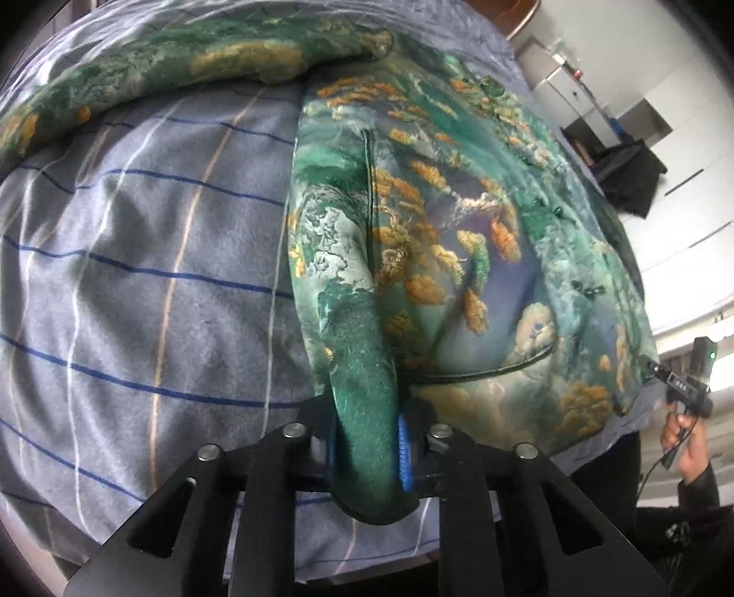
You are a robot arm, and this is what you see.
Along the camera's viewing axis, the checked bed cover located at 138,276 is ten centimetres out.
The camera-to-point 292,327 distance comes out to twelve centimetres.
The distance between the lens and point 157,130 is twelve centimetres.
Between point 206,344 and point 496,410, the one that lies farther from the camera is point 496,410.
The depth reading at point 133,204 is ten centimetres.
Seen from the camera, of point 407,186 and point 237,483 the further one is point 407,186.
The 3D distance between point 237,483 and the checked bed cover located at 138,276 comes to ten centimetres.
